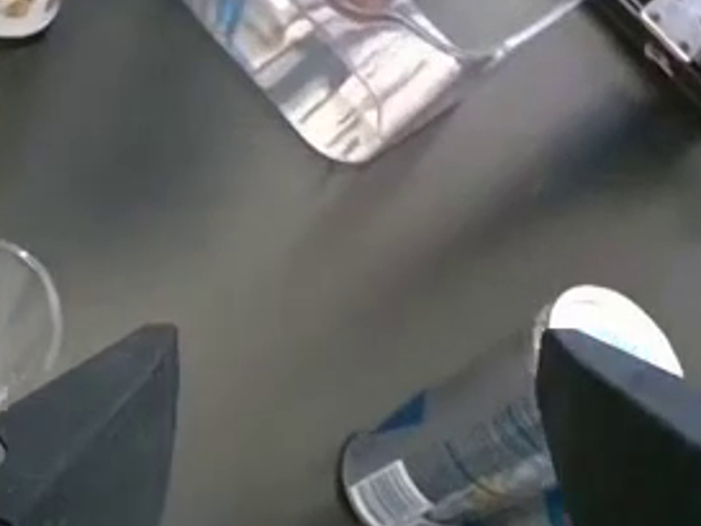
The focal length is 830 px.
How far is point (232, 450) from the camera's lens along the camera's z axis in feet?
1.09

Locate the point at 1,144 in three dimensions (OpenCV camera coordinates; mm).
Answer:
(-150, -50, 343)

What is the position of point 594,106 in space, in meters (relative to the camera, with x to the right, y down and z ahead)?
(0.163, -0.106, 0.569)

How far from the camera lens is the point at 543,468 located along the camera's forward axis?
0.27 metres

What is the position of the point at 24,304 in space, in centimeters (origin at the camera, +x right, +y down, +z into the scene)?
(-9.0, 1.1, 22.2)

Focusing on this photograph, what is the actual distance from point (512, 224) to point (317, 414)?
0.18 meters

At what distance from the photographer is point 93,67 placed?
38.5 cm

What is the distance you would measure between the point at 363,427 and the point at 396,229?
110 millimetres

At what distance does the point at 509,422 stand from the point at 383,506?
0.279 feet

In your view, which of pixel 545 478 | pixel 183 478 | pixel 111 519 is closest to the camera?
pixel 111 519

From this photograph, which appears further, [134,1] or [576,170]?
[576,170]

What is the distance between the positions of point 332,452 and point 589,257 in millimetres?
217

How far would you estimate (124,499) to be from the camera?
0.08 metres

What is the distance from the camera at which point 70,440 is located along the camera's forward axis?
0.07 metres

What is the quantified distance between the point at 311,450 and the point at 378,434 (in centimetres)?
3.3

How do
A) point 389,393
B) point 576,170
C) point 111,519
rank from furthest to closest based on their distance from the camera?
point 576,170, point 389,393, point 111,519

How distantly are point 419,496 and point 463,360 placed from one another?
4.39 inches

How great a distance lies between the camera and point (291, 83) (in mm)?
424

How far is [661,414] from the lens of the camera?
8.2cm

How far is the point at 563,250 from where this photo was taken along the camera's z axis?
487 mm

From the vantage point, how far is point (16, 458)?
67mm

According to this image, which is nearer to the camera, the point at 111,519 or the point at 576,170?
the point at 111,519

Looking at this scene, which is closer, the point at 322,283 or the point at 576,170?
the point at 322,283
